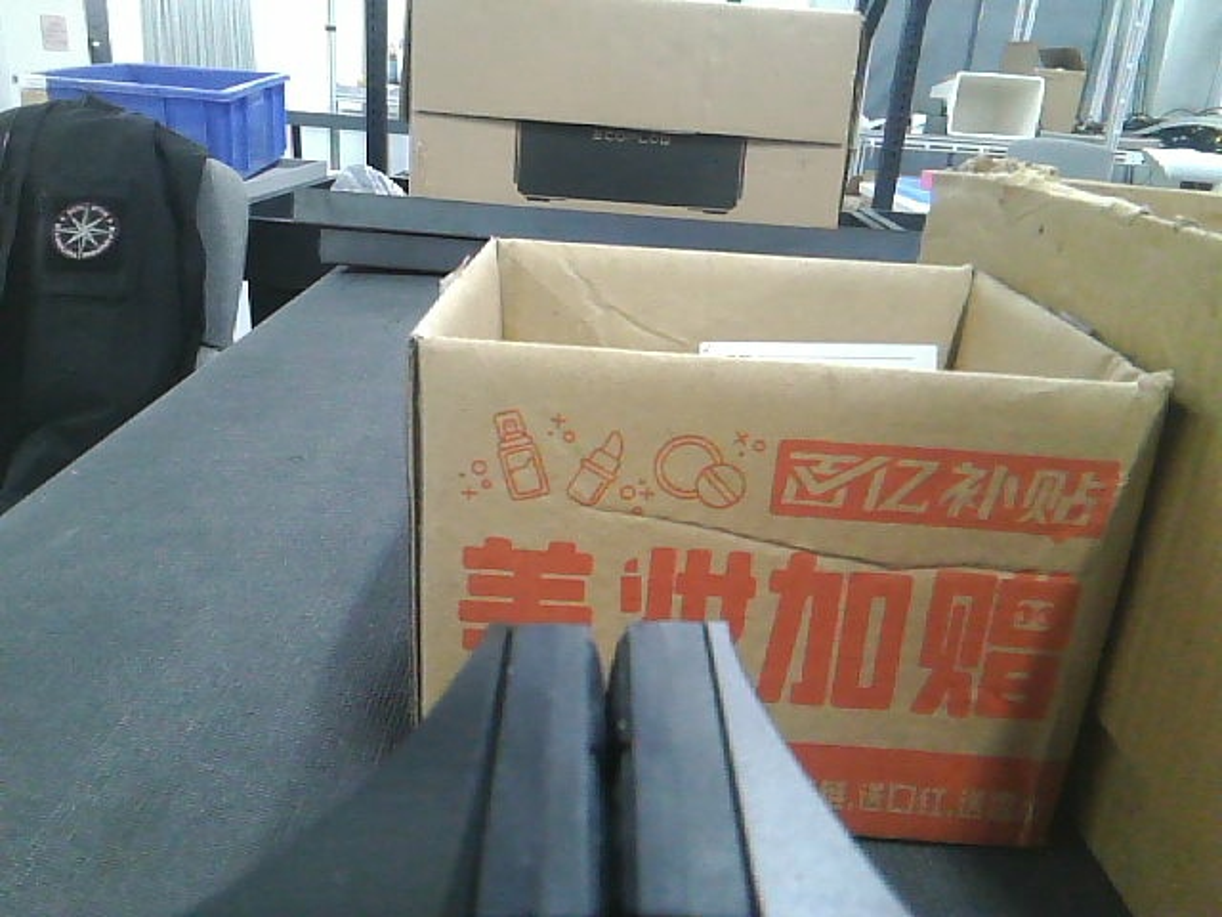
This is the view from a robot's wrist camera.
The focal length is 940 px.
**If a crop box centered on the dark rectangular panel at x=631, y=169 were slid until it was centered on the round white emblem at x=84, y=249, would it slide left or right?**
Left.

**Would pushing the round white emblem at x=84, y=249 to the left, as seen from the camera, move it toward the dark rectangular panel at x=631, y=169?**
No.

